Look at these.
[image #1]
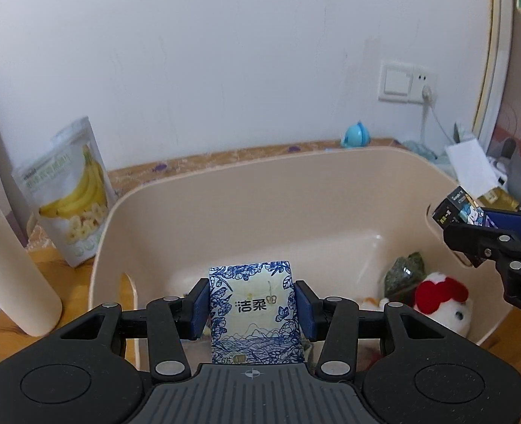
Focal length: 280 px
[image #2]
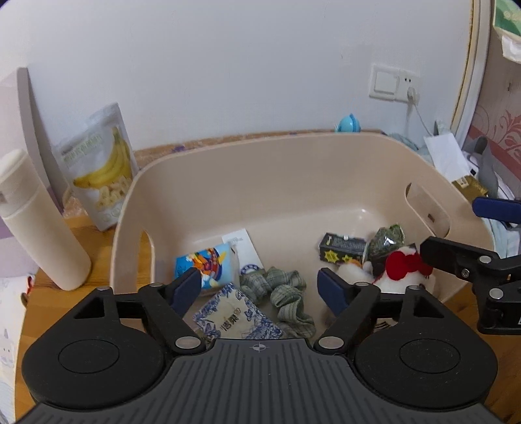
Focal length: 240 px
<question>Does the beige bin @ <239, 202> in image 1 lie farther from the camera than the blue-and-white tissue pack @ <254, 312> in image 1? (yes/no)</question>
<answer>yes</answer>
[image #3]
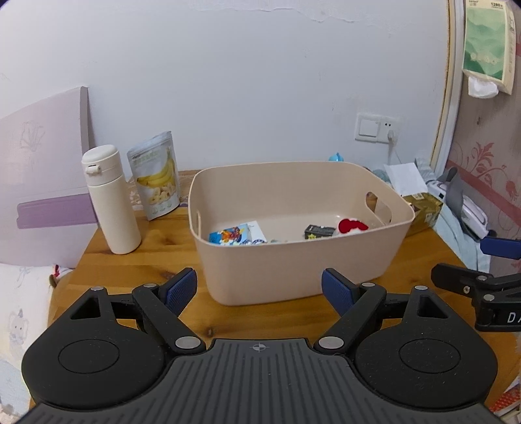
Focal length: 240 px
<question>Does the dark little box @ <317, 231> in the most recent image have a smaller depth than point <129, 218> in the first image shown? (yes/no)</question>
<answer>no</answer>
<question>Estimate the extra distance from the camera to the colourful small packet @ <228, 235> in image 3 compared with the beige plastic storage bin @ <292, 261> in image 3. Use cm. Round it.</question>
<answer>12 cm</answer>
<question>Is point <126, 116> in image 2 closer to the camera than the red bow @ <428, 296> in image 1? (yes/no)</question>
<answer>no</answer>
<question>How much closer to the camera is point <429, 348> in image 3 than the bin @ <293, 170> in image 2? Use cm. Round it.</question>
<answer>21 cm</answer>
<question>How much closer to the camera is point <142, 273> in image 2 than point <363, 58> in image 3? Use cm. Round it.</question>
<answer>29 cm</answer>
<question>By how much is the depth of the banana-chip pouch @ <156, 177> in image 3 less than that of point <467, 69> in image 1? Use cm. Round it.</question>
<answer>7 cm</answer>
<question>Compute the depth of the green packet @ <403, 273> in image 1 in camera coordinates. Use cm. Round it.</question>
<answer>24 cm</answer>
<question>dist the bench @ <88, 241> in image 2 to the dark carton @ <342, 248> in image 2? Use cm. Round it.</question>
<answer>34 cm</answer>
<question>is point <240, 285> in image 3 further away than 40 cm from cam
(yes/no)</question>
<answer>no</answer>
